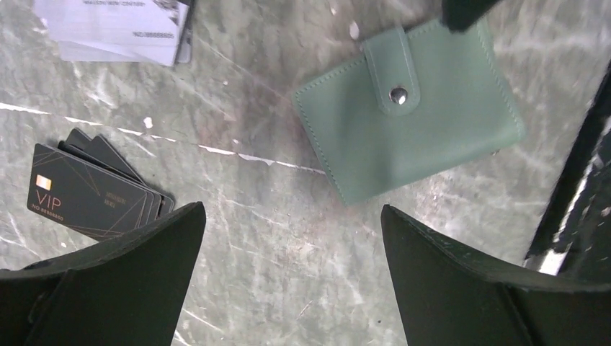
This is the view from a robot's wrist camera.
Q1. With the sage-green card holder at (408, 112) as the reference, is the black card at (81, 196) to its left or right in the image?
Options: left | right
A1. left

Q2. To reach the black card in this image, which way should the sage-green card holder at (408, 112) go vertically?
Options: down | up
A2. down

Q3. Would a 0.081 m advance of the gripper push its fingertips past the spot where they're even with the sage-green card holder at (408, 112)?
Options: No | Yes
A3. Yes

